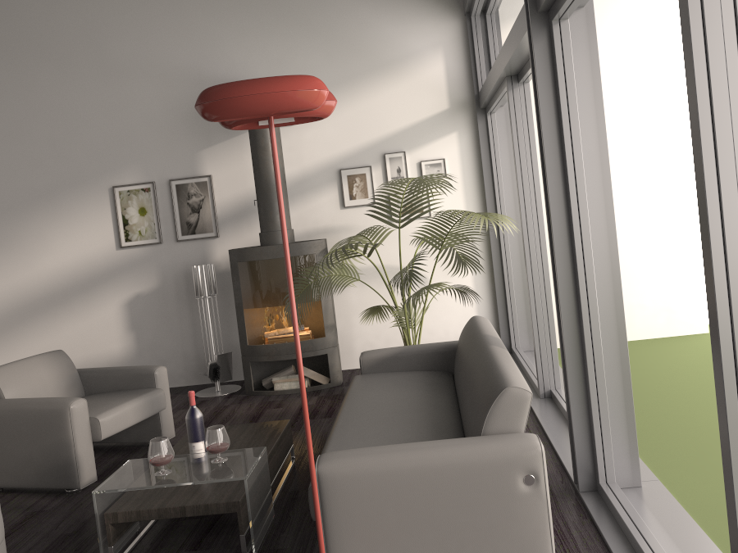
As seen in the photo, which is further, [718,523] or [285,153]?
[285,153]

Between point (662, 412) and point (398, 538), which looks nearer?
point (398, 538)

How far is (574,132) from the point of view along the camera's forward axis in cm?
318

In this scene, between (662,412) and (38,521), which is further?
(662,412)

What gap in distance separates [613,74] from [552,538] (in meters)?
4.85

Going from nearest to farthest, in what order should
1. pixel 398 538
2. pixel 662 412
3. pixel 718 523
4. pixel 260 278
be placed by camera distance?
pixel 398 538
pixel 718 523
pixel 662 412
pixel 260 278

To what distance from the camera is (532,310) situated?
4930 mm

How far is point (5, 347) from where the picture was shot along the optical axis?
6976 millimetres

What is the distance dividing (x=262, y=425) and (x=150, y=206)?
126 inches

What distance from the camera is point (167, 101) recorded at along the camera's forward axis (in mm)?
6644

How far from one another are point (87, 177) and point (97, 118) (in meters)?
0.55

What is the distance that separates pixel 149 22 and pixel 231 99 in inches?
211

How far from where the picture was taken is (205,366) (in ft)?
22.5

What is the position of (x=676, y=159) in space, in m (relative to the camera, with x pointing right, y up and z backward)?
(2.74, 1.04, -6.37)

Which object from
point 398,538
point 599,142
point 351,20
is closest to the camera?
point 398,538

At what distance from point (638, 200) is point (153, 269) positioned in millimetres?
4467

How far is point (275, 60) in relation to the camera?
6.54m

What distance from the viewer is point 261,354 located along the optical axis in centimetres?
609

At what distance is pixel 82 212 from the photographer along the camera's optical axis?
680 centimetres

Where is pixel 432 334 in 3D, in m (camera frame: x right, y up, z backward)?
(0.58, -0.53, -6.67)

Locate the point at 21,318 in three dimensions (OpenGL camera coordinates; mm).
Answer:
(-3262, -389, -6937)

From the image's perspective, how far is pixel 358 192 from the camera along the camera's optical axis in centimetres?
658

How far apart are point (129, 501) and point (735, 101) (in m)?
2.91
